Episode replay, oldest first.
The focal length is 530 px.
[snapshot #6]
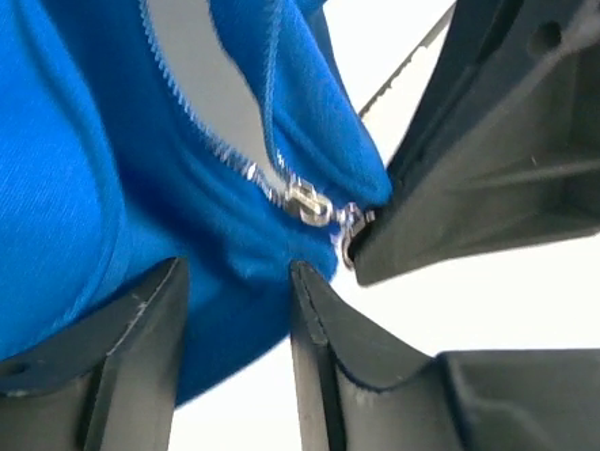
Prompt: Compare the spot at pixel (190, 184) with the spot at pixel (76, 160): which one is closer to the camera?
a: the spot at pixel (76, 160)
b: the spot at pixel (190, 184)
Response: a

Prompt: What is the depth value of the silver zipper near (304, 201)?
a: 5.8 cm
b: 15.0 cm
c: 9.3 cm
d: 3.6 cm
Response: b

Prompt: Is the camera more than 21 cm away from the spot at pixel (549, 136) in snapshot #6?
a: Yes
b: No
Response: b

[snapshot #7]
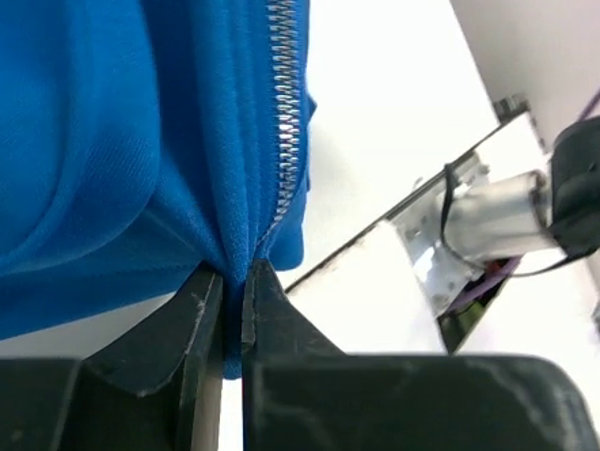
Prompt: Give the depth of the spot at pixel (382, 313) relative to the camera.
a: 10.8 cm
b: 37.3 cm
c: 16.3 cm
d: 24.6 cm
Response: b

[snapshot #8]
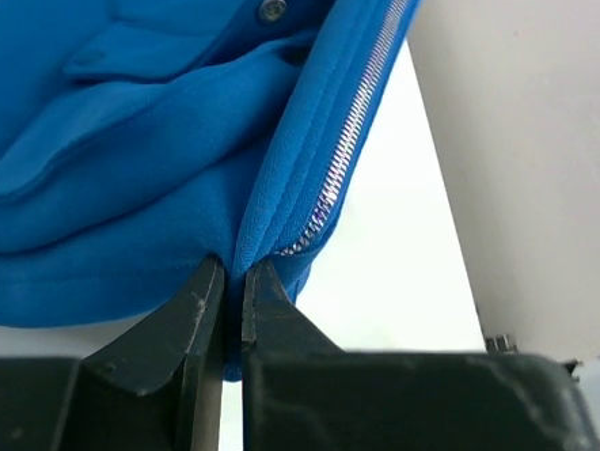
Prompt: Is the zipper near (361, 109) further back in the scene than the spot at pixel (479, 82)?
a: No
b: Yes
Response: a

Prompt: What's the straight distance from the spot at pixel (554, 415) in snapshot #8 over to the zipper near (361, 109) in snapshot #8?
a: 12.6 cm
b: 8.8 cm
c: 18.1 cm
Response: a

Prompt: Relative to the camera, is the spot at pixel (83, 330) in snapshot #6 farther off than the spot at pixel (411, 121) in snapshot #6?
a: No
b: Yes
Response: a

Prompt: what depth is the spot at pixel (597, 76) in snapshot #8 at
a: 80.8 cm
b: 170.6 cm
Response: a

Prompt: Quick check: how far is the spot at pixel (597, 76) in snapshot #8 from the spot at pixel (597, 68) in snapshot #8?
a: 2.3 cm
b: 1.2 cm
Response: b

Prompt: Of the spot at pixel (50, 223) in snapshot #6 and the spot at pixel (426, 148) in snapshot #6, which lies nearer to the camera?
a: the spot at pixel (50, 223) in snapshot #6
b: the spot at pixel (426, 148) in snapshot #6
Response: a

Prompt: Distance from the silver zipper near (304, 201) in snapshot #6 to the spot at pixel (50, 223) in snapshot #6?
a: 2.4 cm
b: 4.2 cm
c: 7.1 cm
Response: c

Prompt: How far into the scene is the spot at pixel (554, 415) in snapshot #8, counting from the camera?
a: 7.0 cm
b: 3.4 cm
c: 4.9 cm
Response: b

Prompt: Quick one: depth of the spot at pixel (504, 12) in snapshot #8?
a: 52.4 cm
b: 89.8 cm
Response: b

